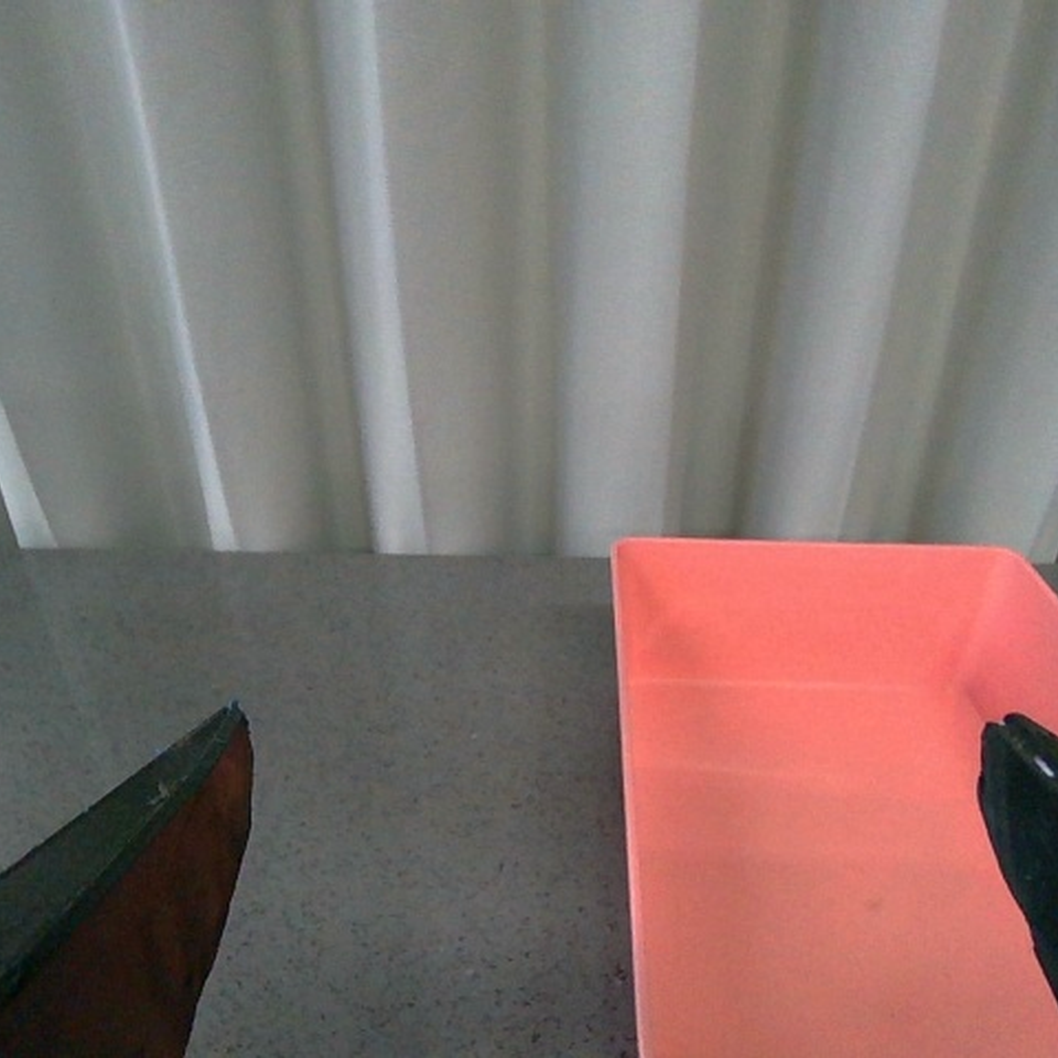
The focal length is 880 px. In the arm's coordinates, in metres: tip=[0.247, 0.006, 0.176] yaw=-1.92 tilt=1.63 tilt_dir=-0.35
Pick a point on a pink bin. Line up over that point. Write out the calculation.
Pink bin: pixel (814, 840)
Spot straight below the gripper: below the picture
Error right in the picture ≈ 0.134 m
Error up in the picture ≈ 0.263 m
Picture right, in the arm's axes = (cos(yaw), sin(yaw)) = (cos(-1.92), sin(-1.92)) = (-0.342, -0.940)
Picture up, in the arm's axes = (-sin(yaw), cos(yaw)) = (0.940, -0.342)
Move = error right × picture right + error up × picture up = 0.134 × (-0.342, -0.940) + 0.263 × (0.940, -0.342) = (0.201, -0.216) m
New position = tip + move = (0.247, 0.006) + (0.201, -0.216) = (0.448, -0.210) m
Length of the move = √(0.201² + (-0.216)²) = 0.295 m
Lined up before the move (within 0.02 m)? 0.295 ≥ 0.02, so no
